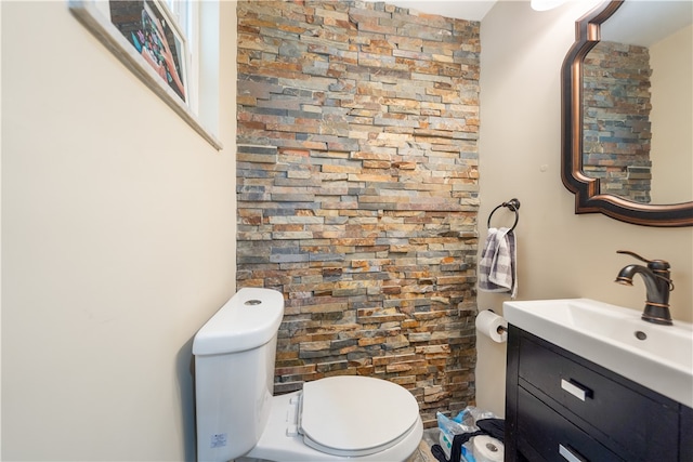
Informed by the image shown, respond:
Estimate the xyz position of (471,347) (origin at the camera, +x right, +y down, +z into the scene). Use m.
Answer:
(0.78, 0.73, 1.55)

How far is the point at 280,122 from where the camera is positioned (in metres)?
1.33

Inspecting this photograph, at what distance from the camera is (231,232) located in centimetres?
122

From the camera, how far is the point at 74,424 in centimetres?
38

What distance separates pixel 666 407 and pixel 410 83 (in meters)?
1.57

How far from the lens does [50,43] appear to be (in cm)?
33

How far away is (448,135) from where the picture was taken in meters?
1.51

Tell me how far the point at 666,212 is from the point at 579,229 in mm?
263

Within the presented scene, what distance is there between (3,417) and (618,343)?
3.53ft

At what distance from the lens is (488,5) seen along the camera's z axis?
1436 mm

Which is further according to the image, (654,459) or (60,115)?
(654,459)

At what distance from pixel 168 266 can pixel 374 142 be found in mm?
1163

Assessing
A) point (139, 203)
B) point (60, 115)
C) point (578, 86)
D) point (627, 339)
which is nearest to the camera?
point (60, 115)

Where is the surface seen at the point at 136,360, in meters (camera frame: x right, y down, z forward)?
(-0.43, 0.27, 0.51)

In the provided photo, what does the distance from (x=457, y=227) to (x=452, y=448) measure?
1.14 metres

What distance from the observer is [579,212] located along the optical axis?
38.5 inches

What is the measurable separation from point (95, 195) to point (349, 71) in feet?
4.46

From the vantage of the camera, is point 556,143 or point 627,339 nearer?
point 627,339

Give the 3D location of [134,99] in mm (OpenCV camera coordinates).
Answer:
(-419, -262, 495)

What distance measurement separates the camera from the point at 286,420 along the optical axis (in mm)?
959

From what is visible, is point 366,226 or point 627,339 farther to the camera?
point 366,226

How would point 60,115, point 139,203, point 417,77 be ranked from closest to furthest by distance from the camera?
point 60,115, point 139,203, point 417,77

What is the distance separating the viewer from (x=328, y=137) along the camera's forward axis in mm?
1371
